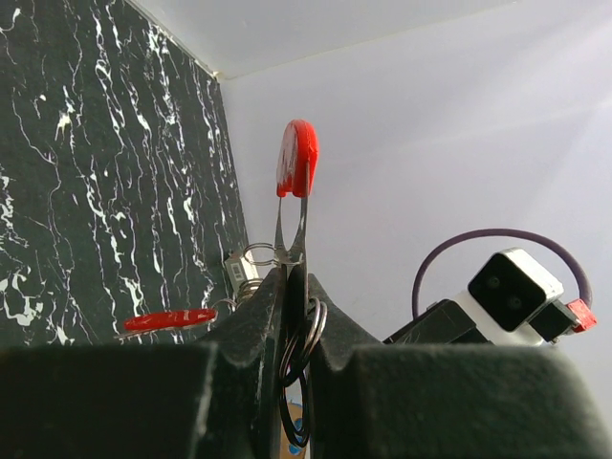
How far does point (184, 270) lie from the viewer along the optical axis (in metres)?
0.521

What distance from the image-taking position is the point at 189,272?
0.534 metres

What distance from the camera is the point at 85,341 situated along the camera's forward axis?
1.087ft

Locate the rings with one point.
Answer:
[169,318]

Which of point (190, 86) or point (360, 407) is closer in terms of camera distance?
point (360, 407)

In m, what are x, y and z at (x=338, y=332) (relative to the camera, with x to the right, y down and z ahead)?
(0.009, 0.023, 0.085)

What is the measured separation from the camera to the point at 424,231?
2.507 ft

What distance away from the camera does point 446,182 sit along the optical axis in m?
0.754

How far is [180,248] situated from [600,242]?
0.744 m

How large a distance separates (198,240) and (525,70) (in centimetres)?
69.8

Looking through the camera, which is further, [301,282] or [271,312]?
[301,282]

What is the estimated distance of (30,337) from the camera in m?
0.281

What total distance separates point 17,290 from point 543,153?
2.727 ft

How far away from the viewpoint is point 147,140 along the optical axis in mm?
494

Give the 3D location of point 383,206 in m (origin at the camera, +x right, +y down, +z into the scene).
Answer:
(0.177, -0.054, 0.782)

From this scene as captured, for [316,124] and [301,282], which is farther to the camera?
[316,124]

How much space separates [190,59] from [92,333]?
0.536m

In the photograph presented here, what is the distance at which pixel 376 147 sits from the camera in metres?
0.785

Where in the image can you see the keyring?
(299, 158)
